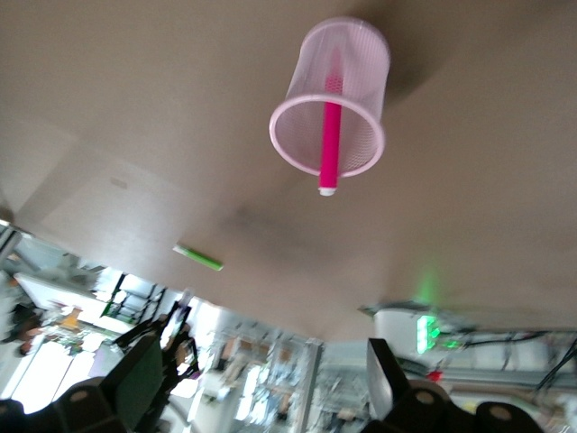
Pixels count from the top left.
Of the spot at <122, 20> and the spot at <41, 166>, nearest the camera position is the spot at <122, 20>.
The spot at <527, 63> appears at a camera distance of 27.5 centimetres.
Compared with the spot at <143, 122>, the spot at <26, 221> is farther from the lens by 48.7 centimetres.
The spot at <359, 140> is at a depth of 28.9 centimetres.
